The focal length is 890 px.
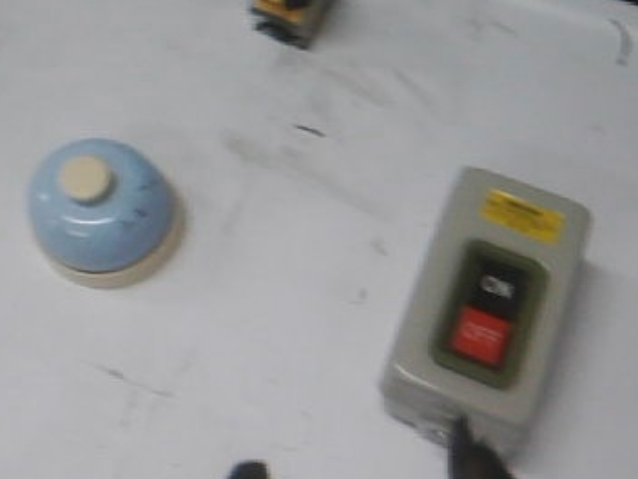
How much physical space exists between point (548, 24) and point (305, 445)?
0.242m

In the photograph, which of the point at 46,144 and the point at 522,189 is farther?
the point at 46,144

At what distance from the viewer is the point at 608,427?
0.359m

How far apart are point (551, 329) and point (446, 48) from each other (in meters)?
0.175

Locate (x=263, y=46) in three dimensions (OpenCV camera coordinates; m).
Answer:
(-0.027, -0.094, 0.441)

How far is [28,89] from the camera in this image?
42.9 centimetres

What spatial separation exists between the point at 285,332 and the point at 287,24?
0.493 feet

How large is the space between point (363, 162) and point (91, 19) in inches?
6.03

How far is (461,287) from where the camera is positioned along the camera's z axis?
1.076 ft

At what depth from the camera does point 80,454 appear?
1.162ft

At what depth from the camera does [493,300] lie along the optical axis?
0.325 meters

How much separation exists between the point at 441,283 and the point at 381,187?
89 millimetres

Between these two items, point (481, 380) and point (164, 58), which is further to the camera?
point (164, 58)

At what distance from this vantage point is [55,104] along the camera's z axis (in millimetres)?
426

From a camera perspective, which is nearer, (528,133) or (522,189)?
(522,189)

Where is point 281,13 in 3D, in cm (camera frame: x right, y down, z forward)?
(-1.7, -10.5, 42.4)

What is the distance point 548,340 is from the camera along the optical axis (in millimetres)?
321

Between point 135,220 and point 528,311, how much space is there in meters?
0.162

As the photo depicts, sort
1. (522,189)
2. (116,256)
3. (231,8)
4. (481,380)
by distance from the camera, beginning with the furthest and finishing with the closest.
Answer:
1. (231,8)
2. (116,256)
3. (522,189)
4. (481,380)

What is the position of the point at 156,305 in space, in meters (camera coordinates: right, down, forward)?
(-0.069, 0.028, 0.382)

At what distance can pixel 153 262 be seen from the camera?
1.269 ft

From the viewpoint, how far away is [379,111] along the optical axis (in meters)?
0.425

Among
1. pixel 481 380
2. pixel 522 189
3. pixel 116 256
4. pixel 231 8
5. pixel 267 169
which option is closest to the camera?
pixel 481 380
